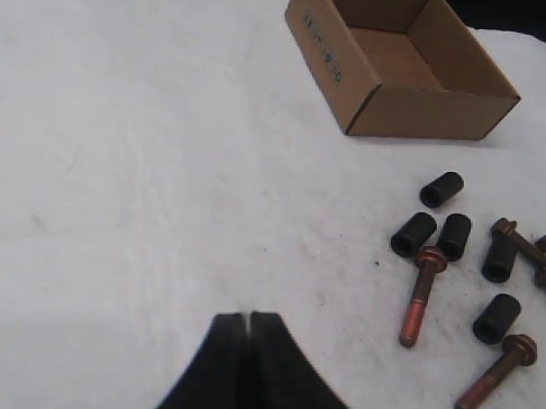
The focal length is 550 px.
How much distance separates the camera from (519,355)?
0.335m

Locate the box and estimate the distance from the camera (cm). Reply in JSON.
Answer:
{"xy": [328, 47], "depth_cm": 45.3}

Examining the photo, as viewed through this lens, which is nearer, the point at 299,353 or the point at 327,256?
the point at 299,353

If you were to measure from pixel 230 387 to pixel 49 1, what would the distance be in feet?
1.228

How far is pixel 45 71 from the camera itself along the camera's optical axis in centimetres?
34.2

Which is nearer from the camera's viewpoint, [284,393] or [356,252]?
[284,393]

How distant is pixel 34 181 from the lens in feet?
0.951

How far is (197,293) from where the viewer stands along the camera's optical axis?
286 millimetres

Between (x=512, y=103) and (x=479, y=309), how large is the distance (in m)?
0.194

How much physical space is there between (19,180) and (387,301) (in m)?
0.218

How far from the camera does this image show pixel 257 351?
9.9 centimetres

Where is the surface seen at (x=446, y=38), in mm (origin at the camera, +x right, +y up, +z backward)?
(162, 156, -534)

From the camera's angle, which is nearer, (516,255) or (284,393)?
(284,393)

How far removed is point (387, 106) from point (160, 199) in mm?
196

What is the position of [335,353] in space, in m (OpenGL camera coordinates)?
(0.033, -0.079, -0.297)

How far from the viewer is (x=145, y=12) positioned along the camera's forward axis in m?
0.418

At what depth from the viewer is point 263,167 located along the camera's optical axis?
36.4cm

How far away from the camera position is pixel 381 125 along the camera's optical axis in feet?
1.425
